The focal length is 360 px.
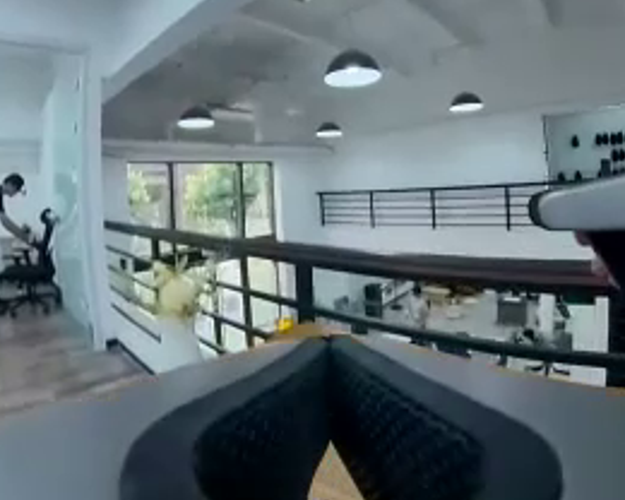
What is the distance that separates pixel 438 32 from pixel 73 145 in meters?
5.592

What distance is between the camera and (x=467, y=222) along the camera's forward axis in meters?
7.343

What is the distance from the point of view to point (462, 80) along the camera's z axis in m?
6.367

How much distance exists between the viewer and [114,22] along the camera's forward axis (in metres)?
2.476

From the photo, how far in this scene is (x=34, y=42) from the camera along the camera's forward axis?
2.070 m

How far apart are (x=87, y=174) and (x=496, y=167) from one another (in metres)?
6.972

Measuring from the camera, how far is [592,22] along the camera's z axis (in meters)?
4.667

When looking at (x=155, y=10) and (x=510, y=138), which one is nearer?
(x=155, y=10)

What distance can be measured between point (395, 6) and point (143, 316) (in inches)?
195.46

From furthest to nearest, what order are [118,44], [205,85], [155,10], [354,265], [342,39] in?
[205,85], [342,39], [118,44], [155,10], [354,265]

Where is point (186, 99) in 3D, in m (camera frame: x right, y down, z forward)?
(-2.414, -2.754, 6.187)

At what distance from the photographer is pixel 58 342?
2.937 meters

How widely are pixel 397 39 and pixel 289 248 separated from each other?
5.596 m

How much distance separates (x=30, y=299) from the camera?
3.564m

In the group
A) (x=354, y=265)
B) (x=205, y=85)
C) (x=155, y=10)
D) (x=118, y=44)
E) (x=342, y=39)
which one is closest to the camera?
(x=354, y=265)

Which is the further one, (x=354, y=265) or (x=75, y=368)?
(x=75, y=368)

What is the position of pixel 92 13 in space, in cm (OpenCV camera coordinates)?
(-189.1, -189.2, 233.3)

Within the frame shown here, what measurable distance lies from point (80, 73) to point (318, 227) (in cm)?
752.6

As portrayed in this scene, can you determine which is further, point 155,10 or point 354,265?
point 155,10

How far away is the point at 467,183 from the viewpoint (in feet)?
23.291

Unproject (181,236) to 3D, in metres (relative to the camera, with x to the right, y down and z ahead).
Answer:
(-0.760, -0.061, 2.058)

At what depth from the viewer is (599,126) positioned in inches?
242.90

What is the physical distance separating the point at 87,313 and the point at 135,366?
70.8cm
